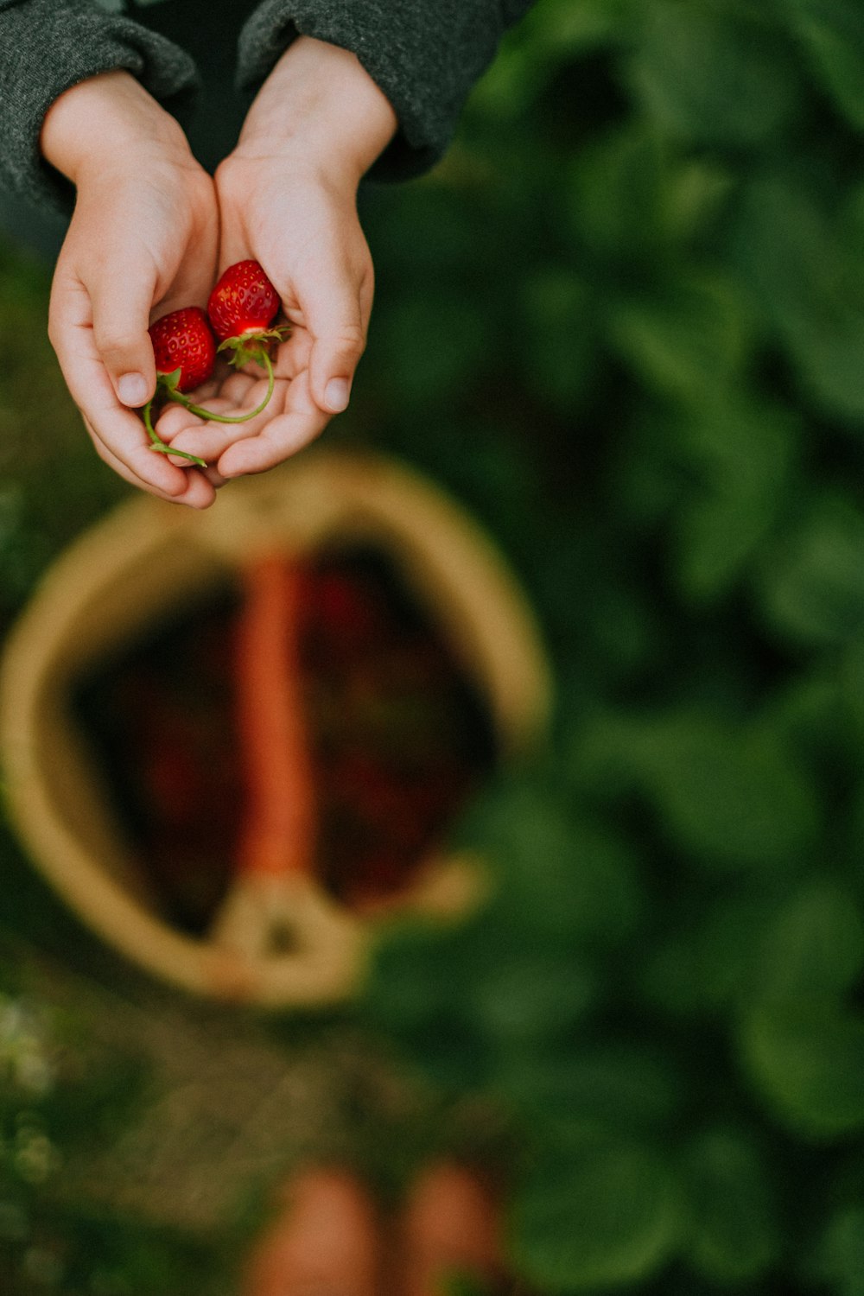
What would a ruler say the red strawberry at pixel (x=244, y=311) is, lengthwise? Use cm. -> 3.0 cm
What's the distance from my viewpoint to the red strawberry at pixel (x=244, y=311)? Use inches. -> 16.5 in
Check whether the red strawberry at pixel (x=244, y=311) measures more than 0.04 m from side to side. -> No
